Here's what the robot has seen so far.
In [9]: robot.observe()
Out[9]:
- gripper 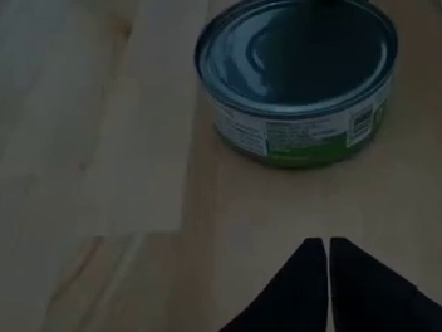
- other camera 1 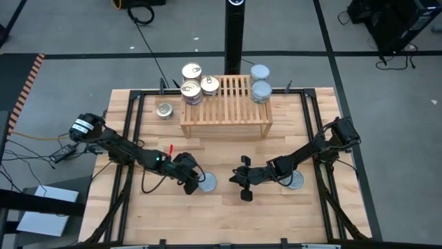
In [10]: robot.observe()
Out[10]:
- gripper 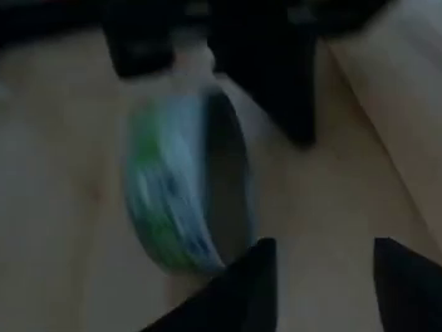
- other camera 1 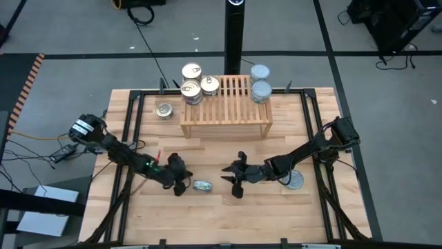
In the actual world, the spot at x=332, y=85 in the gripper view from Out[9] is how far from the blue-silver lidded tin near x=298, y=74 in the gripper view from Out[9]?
approx. 15 mm

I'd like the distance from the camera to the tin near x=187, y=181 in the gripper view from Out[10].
approx. 155 mm

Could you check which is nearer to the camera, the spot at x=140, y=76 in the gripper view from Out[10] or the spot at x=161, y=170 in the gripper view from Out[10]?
the spot at x=161, y=170 in the gripper view from Out[10]

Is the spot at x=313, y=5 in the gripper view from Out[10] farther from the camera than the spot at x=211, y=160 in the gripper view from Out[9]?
yes

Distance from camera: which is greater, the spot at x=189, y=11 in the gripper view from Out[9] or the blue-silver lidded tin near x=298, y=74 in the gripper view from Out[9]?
the spot at x=189, y=11 in the gripper view from Out[9]

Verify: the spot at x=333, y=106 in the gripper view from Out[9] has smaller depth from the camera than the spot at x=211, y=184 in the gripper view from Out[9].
yes

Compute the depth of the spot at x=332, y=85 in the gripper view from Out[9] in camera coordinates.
approx. 156 mm

